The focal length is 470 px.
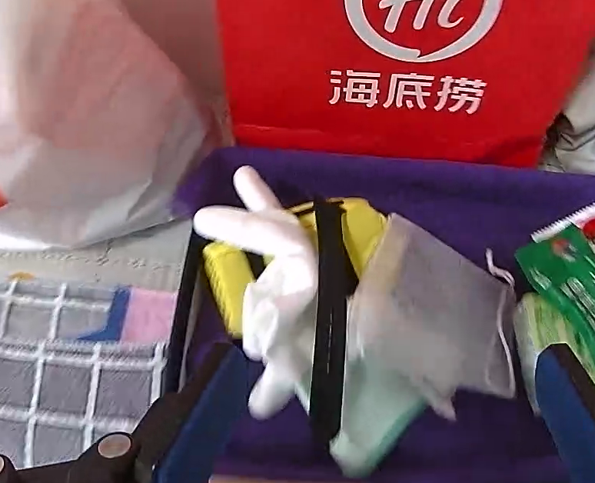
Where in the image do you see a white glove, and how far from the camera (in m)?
[276, 262], 0.240 m

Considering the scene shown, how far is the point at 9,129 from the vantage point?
190 millimetres

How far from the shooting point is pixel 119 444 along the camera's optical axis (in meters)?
0.079

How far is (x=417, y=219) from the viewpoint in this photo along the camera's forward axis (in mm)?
318

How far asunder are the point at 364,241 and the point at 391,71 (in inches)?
4.01

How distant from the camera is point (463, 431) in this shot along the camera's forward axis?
0.236 meters

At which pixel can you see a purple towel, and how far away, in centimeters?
[476, 199], 31.7 centimeters

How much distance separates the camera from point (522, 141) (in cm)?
30.0

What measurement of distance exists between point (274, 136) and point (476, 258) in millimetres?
160

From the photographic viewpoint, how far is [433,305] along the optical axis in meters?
0.256

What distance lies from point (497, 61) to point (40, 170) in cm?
26.6

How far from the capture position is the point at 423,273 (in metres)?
0.261

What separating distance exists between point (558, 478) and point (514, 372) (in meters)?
0.074

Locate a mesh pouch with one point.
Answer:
(430, 308)

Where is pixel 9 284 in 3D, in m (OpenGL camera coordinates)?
(-0.209, -0.032, -0.294)

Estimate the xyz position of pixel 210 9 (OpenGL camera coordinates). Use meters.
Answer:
(-0.075, 0.178, -0.336)

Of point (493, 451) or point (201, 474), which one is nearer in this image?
point (201, 474)

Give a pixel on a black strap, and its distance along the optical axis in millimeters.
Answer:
[330,308], 234 millimeters

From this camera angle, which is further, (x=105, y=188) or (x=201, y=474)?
(x=105, y=188)

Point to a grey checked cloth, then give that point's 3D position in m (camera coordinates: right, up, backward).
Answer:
(14, 385), at (-0.187, -0.091, -0.256)

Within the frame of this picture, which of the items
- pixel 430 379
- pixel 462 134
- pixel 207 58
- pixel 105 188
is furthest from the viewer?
pixel 207 58

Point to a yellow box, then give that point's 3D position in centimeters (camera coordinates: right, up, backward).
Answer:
(226, 285), at (-4.0, -2.4, -26.2)

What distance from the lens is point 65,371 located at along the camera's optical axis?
0.866 feet
